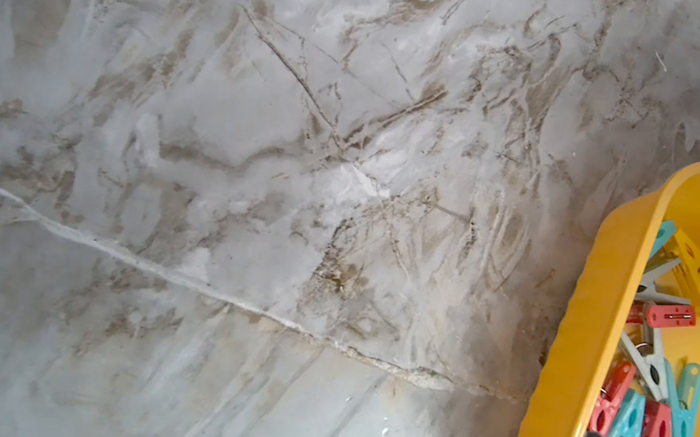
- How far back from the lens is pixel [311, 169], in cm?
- 27 cm.
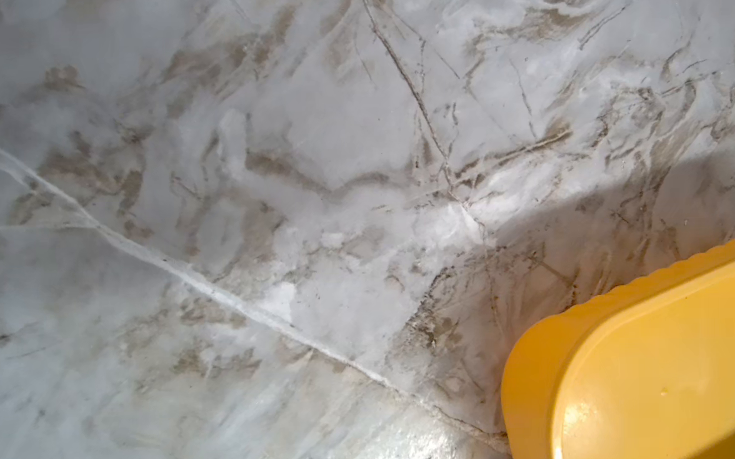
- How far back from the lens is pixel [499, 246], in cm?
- 23 cm.
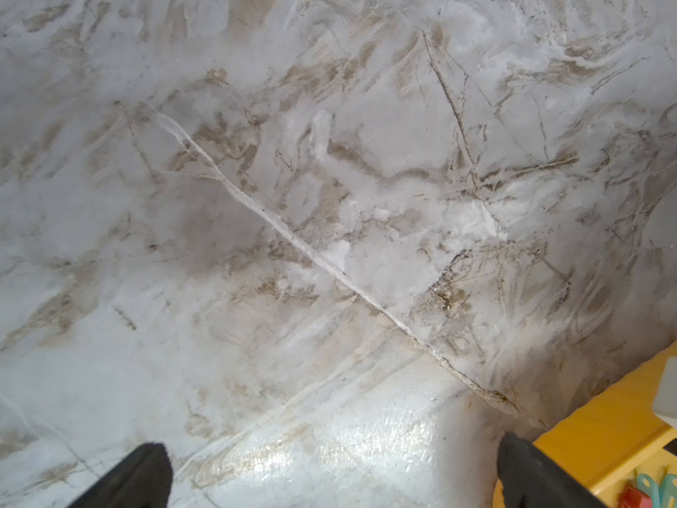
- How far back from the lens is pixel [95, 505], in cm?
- 7 cm.
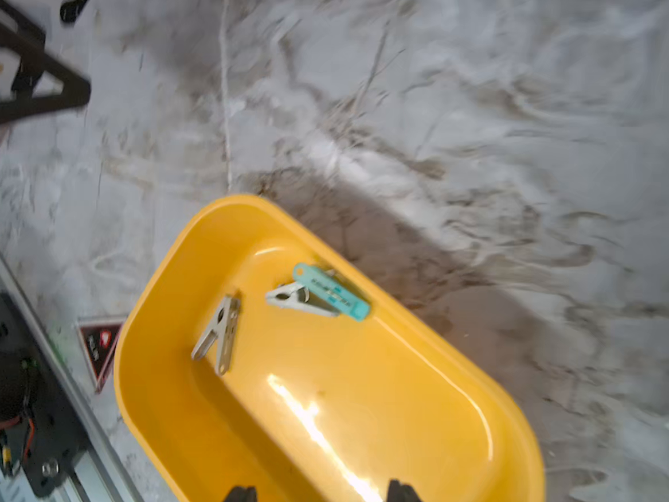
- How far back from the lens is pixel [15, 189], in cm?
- 43 cm.
